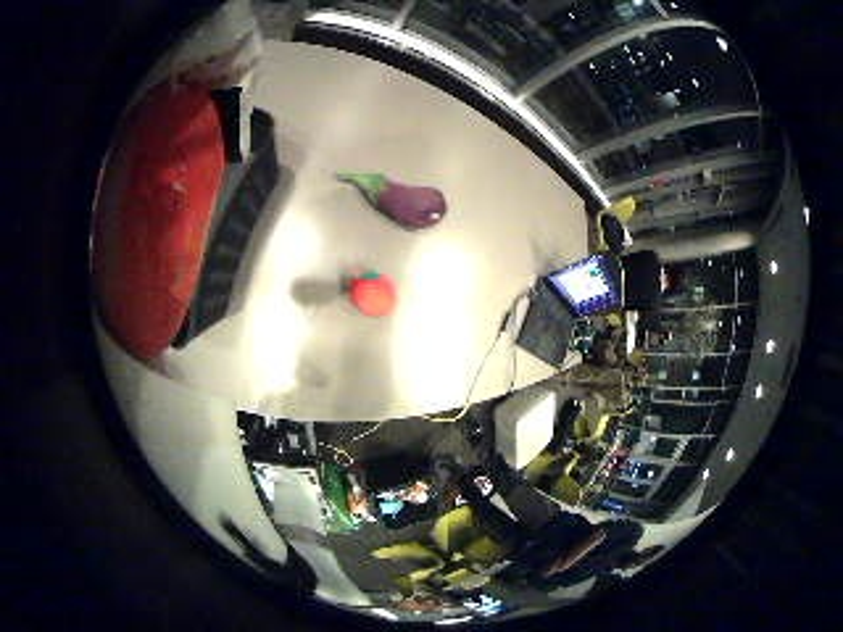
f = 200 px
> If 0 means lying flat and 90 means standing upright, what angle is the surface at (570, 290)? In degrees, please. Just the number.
69
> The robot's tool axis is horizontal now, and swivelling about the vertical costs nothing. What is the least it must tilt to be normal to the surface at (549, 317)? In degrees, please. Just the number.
90
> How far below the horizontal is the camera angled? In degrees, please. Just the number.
64
